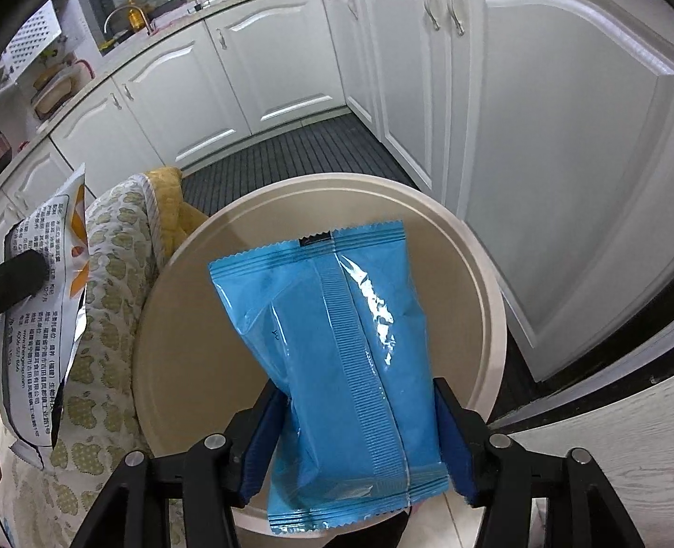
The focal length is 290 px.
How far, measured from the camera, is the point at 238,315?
0.360 feet

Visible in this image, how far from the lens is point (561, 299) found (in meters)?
0.336

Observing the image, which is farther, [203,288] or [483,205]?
[483,205]

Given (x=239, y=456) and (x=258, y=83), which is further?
(x=258, y=83)

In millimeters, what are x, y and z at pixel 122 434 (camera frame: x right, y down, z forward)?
(-133, 91, 121)

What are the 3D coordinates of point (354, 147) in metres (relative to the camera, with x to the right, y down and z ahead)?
(0.061, -0.500, 1.075)

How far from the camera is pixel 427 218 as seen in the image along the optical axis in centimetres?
21.0

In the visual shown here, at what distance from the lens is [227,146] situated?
1.264m

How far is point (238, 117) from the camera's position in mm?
1168

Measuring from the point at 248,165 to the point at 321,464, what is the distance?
1294 mm

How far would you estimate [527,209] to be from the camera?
36.2cm

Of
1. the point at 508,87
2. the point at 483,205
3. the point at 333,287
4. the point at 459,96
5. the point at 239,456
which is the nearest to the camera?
the point at 239,456

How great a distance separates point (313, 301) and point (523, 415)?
0.411 m

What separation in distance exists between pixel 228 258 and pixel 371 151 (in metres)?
1.036

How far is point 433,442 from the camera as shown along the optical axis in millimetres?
83

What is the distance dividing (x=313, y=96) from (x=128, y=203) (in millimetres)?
1249

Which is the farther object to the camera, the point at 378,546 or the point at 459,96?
the point at 459,96

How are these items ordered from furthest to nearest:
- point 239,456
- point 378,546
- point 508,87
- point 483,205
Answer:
1. point 483,205
2. point 508,87
3. point 378,546
4. point 239,456

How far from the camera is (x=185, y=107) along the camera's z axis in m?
1.031

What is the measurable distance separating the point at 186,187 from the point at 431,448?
1460 millimetres

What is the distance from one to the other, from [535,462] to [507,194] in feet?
1.474

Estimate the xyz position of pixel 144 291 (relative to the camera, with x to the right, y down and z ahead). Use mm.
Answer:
(-159, 9, 204)

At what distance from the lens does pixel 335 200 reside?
25.2 cm
